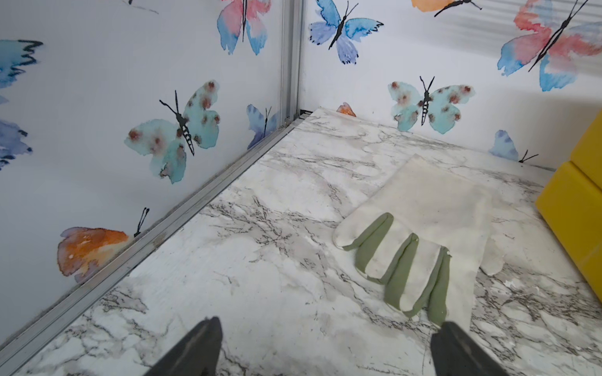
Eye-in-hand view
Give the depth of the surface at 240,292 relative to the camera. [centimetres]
about 24.2 cm
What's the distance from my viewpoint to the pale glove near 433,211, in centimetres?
about 32.4 cm
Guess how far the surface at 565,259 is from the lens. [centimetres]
about 28.4 cm
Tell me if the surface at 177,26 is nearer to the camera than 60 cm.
yes
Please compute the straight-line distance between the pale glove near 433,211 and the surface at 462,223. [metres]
about 0.037 m
